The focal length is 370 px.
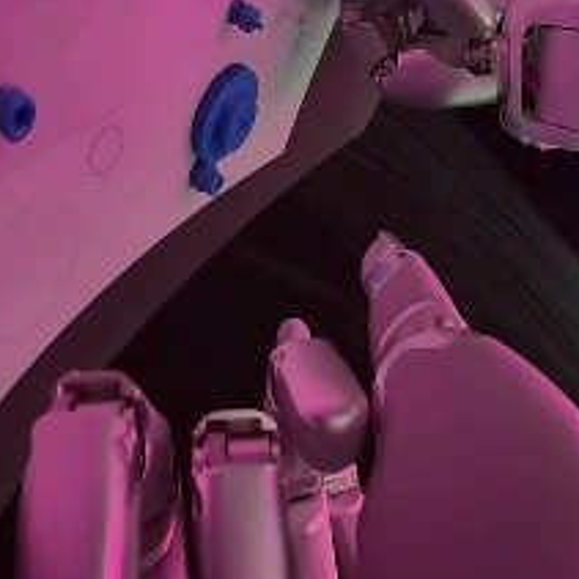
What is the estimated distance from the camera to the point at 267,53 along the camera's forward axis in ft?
0.921

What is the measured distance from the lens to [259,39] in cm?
26.0

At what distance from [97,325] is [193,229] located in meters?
0.118

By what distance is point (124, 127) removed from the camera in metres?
0.195

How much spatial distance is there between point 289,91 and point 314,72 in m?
0.050

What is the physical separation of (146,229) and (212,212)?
0.386 ft

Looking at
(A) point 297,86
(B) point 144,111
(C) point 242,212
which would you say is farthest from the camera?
(C) point 242,212

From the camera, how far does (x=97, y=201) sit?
0.205 m

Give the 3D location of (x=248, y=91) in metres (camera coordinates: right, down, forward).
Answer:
(-0.033, -0.113, 0.261)

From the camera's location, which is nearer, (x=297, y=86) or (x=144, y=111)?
(x=144, y=111)

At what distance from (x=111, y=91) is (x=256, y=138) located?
19.6cm

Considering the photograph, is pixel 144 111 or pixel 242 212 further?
pixel 242 212

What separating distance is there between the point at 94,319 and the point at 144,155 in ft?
0.361

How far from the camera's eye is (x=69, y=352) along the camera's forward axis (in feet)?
0.833

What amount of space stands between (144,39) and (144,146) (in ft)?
0.191

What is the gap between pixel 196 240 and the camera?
37.6 centimetres

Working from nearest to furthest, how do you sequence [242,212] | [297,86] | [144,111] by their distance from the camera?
[144,111]
[297,86]
[242,212]

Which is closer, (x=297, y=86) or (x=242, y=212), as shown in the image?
(x=297, y=86)

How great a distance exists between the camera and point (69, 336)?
24.7 centimetres

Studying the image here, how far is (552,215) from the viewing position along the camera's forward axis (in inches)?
86.37

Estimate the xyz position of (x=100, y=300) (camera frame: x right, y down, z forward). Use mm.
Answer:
(-143, 1, 269)

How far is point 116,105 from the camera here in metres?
0.180

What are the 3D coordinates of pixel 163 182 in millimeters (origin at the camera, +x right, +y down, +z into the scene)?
(-89, -61, 258)
